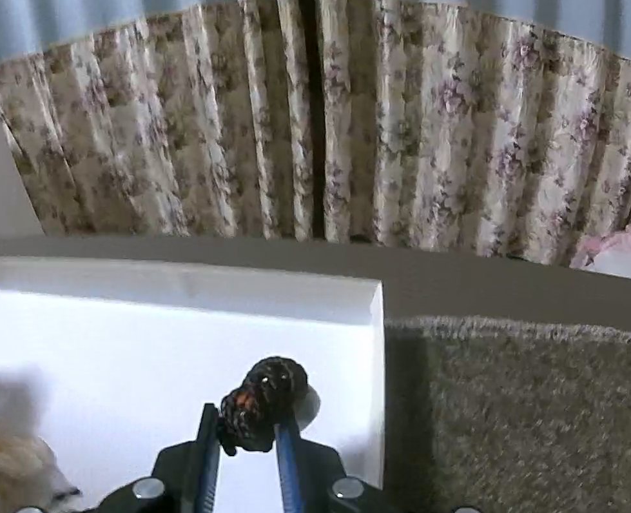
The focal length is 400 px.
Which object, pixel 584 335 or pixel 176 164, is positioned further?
pixel 176 164

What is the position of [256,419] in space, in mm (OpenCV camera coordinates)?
(-16, 45, 102)

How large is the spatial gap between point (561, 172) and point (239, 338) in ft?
4.651

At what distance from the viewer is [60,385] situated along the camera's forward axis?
0.191 meters

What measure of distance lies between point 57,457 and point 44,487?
0.019 m

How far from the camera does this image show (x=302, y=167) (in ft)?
4.379

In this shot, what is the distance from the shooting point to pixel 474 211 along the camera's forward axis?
1386 millimetres

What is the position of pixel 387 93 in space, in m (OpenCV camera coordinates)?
(0.240, -0.511, 1.169)

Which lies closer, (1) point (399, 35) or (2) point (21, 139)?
(1) point (399, 35)

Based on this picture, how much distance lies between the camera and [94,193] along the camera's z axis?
1.483 m

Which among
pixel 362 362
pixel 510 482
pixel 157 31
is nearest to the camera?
pixel 510 482

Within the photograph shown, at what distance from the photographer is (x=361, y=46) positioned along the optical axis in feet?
3.623

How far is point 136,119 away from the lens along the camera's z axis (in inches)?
51.64

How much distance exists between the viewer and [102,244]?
0.315m

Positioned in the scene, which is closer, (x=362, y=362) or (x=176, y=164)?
(x=362, y=362)

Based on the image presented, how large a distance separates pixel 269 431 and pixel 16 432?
0.563 ft

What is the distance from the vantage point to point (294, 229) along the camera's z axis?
1.505 m

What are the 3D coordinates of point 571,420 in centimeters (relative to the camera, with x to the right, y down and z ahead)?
(15.4, 8.5, 18.2)

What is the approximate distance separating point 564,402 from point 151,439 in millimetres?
234

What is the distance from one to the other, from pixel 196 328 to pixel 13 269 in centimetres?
16.3

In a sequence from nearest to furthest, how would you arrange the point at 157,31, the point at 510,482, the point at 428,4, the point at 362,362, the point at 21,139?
the point at 510,482 < the point at 362,362 < the point at 428,4 < the point at 157,31 < the point at 21,139

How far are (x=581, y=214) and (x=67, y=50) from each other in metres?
2.002

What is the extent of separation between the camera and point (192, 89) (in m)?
1.239
